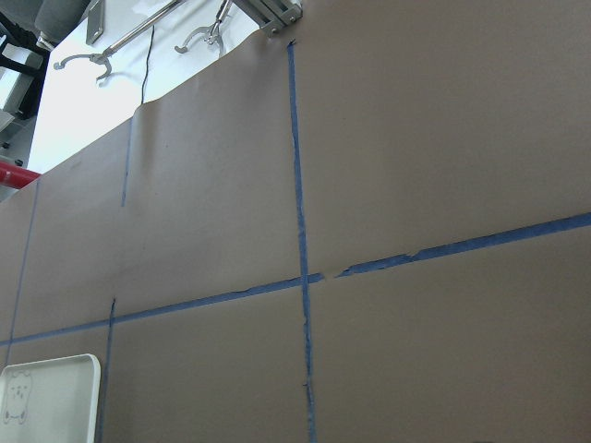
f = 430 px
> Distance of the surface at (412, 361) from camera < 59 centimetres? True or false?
True.
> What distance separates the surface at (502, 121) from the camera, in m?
Close to 0.398 metres.
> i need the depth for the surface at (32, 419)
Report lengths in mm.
The camera is 782 millimetres from the surface at (32, 419).
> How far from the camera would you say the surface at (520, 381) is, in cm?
Close to 33.7 centimetres.
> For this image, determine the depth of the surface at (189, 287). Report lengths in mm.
That's 610 millimetres.
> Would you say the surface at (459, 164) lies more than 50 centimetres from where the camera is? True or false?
False.
